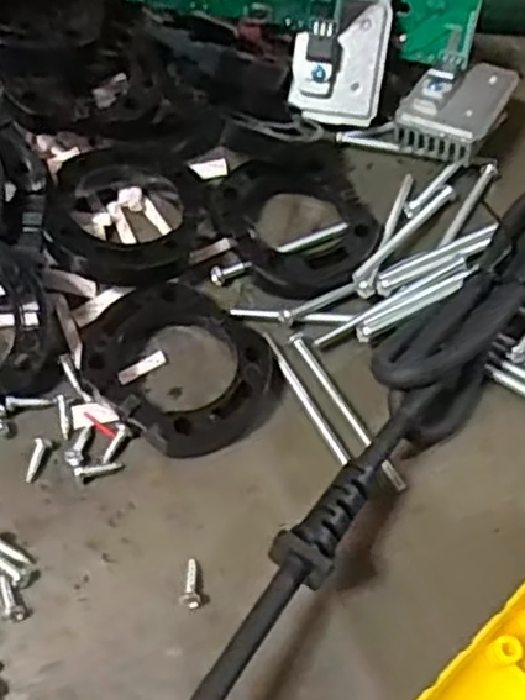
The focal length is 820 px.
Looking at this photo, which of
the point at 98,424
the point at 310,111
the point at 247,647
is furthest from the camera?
the point at 310,111

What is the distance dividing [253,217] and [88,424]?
3.93 inches

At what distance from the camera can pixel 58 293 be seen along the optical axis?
0.279m

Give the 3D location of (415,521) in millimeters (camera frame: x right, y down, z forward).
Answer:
(46, 52, 248)

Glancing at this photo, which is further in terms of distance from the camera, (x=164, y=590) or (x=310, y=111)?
(x=310, y=111)

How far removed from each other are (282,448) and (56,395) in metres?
0.073

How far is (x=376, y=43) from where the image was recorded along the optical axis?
0.309 meters

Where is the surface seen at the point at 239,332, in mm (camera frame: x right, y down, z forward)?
(-8, -6, 270)

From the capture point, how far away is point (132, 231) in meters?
0.297

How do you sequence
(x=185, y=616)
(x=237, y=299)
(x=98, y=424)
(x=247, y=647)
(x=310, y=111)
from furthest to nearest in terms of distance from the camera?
(x=310, y=111)
(x=237, y=299)
(x=98, y=424)
(x=185, y=616)
(x=247, y=647)

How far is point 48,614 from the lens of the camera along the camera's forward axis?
229 mm

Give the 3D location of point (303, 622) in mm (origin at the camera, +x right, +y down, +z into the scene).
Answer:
(11, 77, 229)

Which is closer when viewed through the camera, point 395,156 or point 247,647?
point 247,647

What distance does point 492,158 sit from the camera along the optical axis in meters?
0.320

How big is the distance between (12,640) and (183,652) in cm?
4.7

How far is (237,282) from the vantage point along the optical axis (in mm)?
290

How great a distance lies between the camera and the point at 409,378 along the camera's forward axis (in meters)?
0.247

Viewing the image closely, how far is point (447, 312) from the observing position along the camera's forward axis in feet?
0.873

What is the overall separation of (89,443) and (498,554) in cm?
12.9

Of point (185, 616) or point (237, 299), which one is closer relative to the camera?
point (185, 616)

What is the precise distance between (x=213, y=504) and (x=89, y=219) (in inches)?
4.52

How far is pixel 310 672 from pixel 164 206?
6.64 inches

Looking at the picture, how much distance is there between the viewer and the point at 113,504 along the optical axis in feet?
0.806
